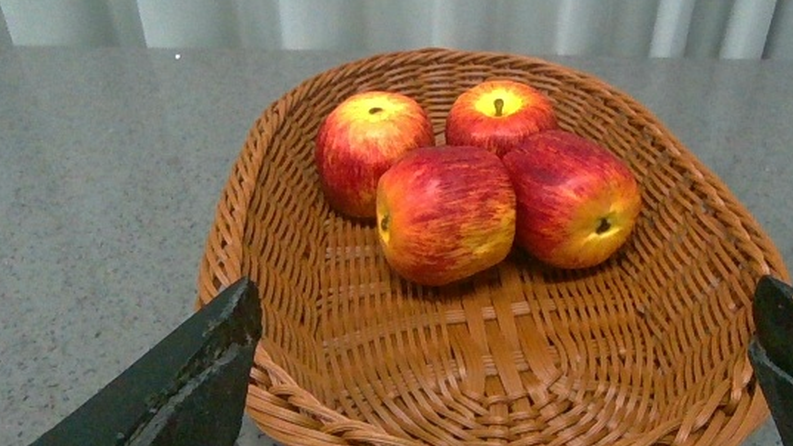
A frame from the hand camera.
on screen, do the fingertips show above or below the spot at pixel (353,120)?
below

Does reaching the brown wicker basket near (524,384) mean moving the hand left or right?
right

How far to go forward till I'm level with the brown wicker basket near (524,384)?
approximately 92 mm

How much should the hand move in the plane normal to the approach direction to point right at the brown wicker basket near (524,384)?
right 26 mm / down 138 mm

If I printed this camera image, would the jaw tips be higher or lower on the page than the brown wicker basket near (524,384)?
higher

